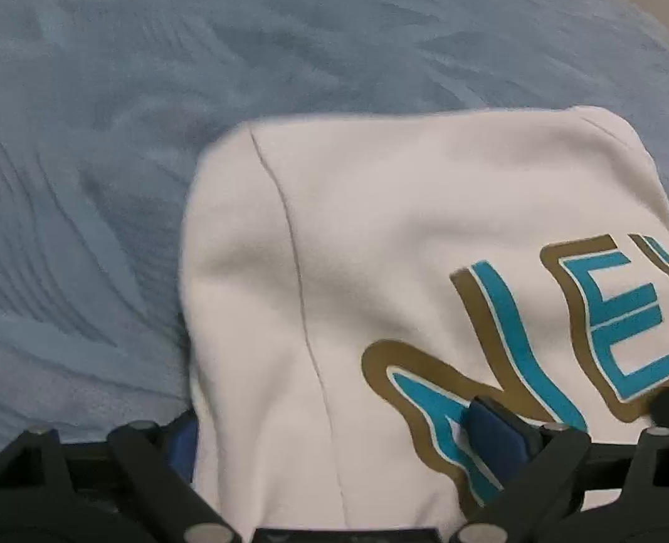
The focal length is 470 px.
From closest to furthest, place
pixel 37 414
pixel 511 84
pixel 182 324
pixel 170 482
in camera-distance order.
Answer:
pixel 170 482 → pixel 37 414 → pixel 182 324 → pixel 511 84

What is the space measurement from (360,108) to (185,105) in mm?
110

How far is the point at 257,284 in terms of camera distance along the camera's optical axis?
15.3cm

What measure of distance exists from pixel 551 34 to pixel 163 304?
56.2cm

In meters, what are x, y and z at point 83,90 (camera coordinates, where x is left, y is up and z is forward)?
(0.160, 0.118, 0.253)

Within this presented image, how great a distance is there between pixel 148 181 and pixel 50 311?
0.082 m

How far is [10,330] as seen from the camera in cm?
14.8

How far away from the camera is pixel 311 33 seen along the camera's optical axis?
34.6 centimetres

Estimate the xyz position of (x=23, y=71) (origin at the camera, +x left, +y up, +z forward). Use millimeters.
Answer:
(223, 146, 259)

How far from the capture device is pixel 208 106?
10.24 inches

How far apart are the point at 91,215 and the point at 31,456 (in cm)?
14.0

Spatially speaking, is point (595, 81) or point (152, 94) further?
point (595, 81)

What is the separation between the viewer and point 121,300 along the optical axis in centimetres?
16.9

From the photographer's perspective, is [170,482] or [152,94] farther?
[152,94]

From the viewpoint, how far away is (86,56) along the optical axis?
0.280 metres

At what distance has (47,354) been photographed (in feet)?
0.479

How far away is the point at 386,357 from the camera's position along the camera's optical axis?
152mm
